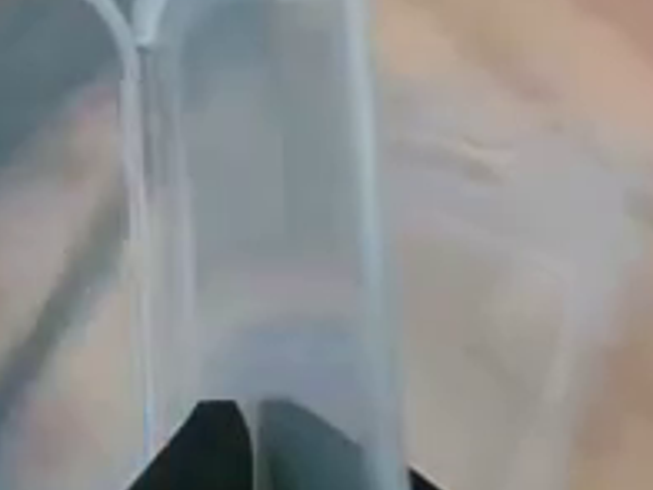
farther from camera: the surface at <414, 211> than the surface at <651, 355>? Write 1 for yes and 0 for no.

1

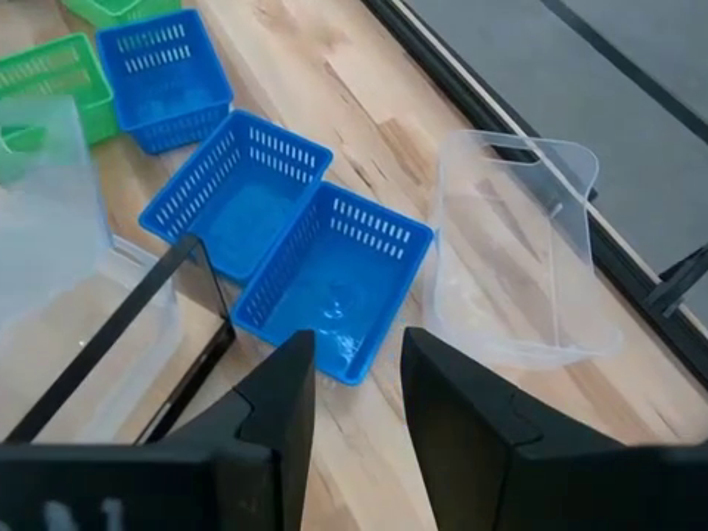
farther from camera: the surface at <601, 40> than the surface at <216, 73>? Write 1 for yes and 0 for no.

1

